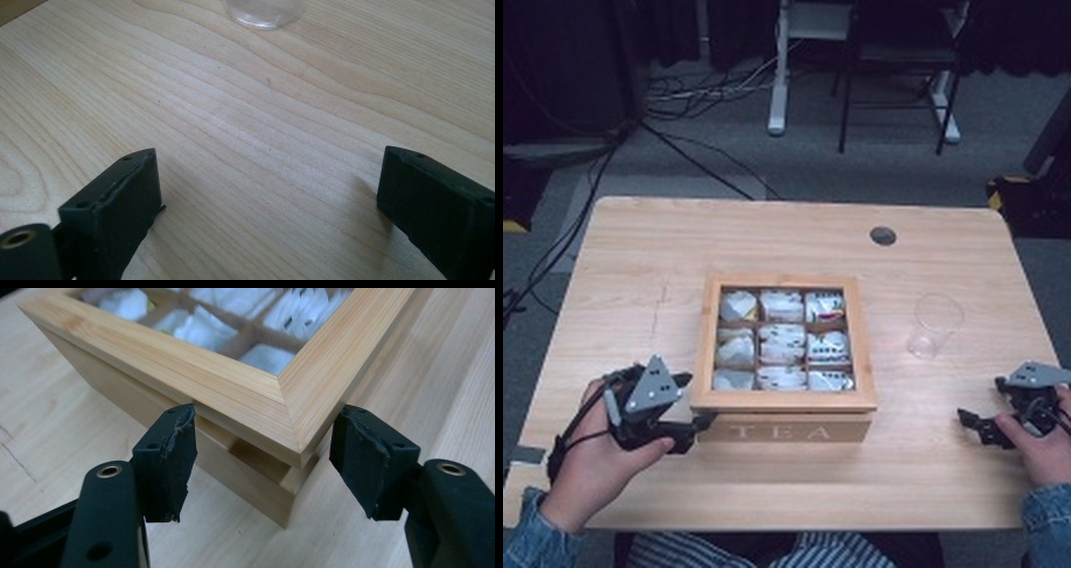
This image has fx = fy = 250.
Depth estimate for the framed lid located at (245, 393), please. [inches]
=> Its depth is about 3.7 in.
How far apart, point to point, are the surface at (362, 433) and the framed lid located at (245, 393)? [inches]
=> I'd say 1.7 in.
Please tell me the depth of the surface at (292, 375) as seen from the camera. [inches]
=> It's 3.8 in away.
Give me the range from the camera to the surface at (362, 433). [inches]
=> Roughly 3.2 in from the viewpoint.
Not the pixel distance, the real one: how far is the surface at (292, 375) from the surface at (190, 430)? [inches]
=> They're about 1.7 in apart.
How far does the surface at (333, 389) lie from the point of view of this shot? [inches]
=> About 3.6 in.
Which of the surface at (439, 529) or the surface at (190, 430) is the shorter distance from the camera?
=> The surface at (439, 529) is in front.
Distance, the surface at (439, 529) to the surface at (116, 435)? [inches]
=> It's about 8.7 in.
